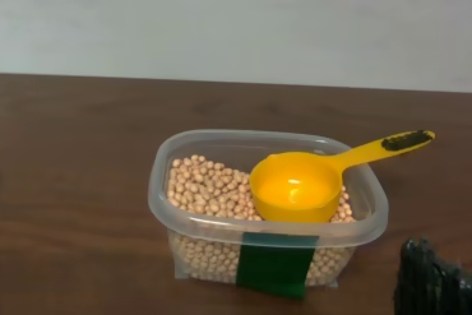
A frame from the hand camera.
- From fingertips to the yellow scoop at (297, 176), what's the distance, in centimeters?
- 22.3 cm
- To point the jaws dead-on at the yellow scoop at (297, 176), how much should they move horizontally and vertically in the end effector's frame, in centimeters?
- 8.3 cm to the right and 7.6 cm down
